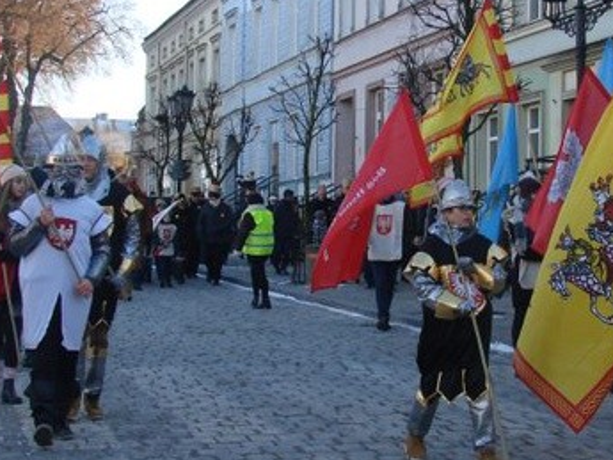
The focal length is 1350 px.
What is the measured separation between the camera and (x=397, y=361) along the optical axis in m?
13.3

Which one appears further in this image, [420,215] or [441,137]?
[420,215]

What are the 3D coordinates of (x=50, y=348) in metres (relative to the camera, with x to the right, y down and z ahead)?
(-1.58, 0.74, 8.47)

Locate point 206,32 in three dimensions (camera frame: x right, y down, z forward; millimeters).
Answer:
(-4781, -9500, 65428)

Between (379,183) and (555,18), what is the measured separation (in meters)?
6.84

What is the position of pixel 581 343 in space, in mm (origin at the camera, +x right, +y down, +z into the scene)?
(1643, 679, 8029)

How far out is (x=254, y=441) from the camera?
880 cm

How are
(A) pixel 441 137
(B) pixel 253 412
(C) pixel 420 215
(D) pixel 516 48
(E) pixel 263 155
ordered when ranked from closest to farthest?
(B) pixel 253 412
(A) pixel 441 137
(C) pixel 420 215
(D) pixel 516 48
(E) pixel 263 155

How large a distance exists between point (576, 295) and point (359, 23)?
3367 centimetres

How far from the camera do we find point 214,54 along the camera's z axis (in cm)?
6354

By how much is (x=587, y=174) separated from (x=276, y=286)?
1687 cm

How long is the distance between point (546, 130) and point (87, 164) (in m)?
19.1

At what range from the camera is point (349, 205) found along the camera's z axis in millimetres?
10190

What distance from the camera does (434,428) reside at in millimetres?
9359

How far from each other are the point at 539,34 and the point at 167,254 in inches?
367

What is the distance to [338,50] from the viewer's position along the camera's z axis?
4304 centimetres

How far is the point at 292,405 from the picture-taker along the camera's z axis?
33.8 feet

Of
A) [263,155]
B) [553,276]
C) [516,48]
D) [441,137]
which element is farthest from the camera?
[263,155]

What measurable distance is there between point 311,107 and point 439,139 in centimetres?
2472

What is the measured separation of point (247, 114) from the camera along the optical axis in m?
49.3

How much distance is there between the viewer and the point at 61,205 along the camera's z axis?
28.8ft

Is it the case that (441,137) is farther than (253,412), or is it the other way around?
(441,137)

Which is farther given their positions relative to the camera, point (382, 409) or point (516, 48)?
point (516, 48)
